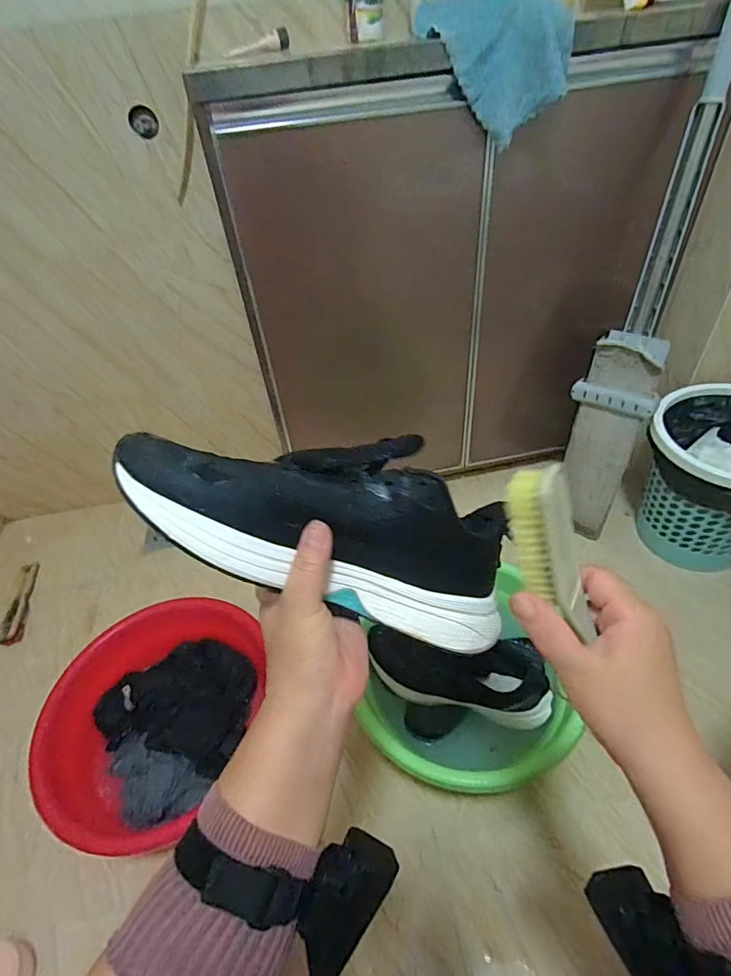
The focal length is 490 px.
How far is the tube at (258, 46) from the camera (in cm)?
71.4
